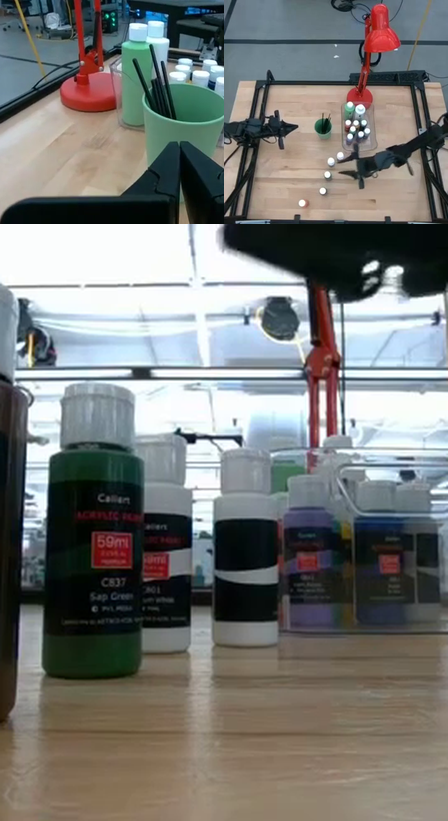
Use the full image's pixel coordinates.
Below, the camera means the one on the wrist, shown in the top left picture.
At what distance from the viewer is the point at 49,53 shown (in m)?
3.621

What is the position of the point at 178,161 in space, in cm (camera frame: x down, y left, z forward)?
(1.8, -2.4, 7.8)

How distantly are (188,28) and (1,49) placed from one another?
3471 mm

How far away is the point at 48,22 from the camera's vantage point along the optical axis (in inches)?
174.86

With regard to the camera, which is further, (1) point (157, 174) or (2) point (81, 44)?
(2) point (81, 44)

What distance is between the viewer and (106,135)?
14.90 inches

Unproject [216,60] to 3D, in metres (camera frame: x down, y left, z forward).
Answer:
(-0.163, -0.329, 0.653)

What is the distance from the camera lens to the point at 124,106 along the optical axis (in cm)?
37.8

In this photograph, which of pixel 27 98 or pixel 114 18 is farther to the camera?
pixel 114 18

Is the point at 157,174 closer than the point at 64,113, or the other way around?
the point at 157,174

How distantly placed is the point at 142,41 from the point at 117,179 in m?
0.201

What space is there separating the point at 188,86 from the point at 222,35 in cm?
47.5

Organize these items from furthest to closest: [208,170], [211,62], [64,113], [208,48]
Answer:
[208,48] → [64,113] → [211,62] → [208,170]

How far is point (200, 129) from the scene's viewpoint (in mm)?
185

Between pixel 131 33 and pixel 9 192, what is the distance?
261mm

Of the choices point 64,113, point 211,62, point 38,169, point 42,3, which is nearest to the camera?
point 38,169

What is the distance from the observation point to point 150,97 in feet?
0.746

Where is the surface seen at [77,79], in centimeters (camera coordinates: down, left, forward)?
(-6.8, 6.9, 48.5)

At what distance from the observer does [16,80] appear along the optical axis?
2.765 meters

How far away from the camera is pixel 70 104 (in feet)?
1.494

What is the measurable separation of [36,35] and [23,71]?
5.754 ft

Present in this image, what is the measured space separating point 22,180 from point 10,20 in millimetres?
5904

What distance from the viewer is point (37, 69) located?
306.7 centimetres
